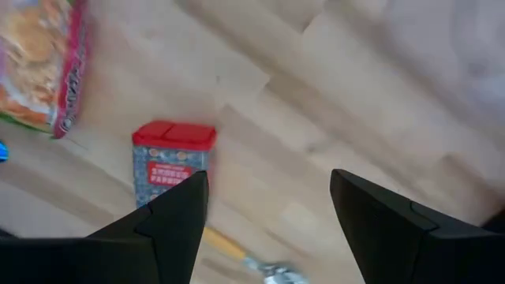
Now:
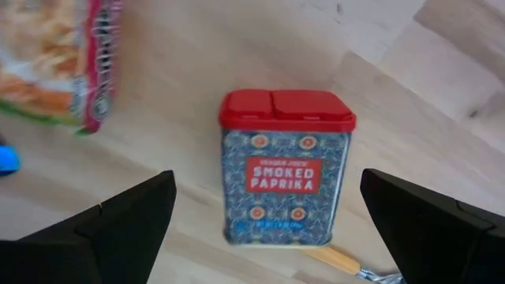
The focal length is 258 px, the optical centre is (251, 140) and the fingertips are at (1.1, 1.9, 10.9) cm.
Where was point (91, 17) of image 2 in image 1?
[65, 74]
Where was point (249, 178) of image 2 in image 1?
[149, 175]
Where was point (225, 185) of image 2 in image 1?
[135, 179]
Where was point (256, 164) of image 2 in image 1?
[153, 166]
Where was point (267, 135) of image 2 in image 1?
[157, 149]
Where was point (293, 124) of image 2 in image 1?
[171, 144]
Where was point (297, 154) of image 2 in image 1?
[176, 162]
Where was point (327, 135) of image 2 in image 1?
[191, 151]
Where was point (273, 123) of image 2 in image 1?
[160, 142]
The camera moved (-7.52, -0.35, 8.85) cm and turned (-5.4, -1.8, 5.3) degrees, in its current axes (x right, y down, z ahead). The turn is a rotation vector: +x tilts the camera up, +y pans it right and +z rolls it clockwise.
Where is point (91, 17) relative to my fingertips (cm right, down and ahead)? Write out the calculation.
In image 1: (65, 74)
Lens distortion: small
Corrected for the turn = (65, 74) rotated by (5.4, 1.8, -5.3) degrees = (66, 67)
Shift in y = 67 − 17 = 50 px
Pixels from centre = 67 − 140 = -73 px
Depth = (focal length × move down − pixels from centre × move ahead) / shift = (258 × (-0.35) − (-73) × 8.85) / 50 = (-90.3 − (-646.05)) / 50 = 555.75 / 50 = 11.1 cm
Right of the camera = (x − centre x) × depth / focal length = (91 − 251) × 11.1 / 258 = -6.9 cm
Down from the camera = (y − centre y) × depth / focal length = (17 − 140) × 11.1 / 258 = -5.3 cm
Offset = (right, down, depth) − fingertips = (-6.9, -5.3, 11.1) − (1.1, 1.9, 10.9) = (-8.0, -7.2, 0.2) cm
If I closed now, would that point be between the fingertips? no
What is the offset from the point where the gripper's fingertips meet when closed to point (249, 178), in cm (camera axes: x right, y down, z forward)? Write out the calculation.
In image 1: (149, 175)
Lens distortion: small
Corrected for the turn = (149, 175) rotated by (5.4, 1.8, -5.3) degrees = (162, 159)
Shift in x = 162 − 249 = -87 px
Pixels from centre = 162 − 251 = -89 px
Depth = (focal length × move right − pixels from centre × move ahead) / shift = (258 × (-7.52) − (-89) × 8.85) / (-87) = (-1940.16 − (-787.65)) / (-87) = -1152.51 / (-87) = 13.2 cm
Right of the camera = (x − centre x) × depth / focal length = (249 − 251) × 13.2 / 258 = -0.1 cm
Down from the camera = (y − centre y) × depth / focal length = (178 − 140) × 13.2 / 258 = 1.9 cm
Offset = (right, down, depth) − fingertips = (-0.1, 1.9, 13.2) − (1.1, 1.9, 10.9) = (-1.2, 0.0, 2.3) cm
If I closed now, would that point be between the fingertips? no
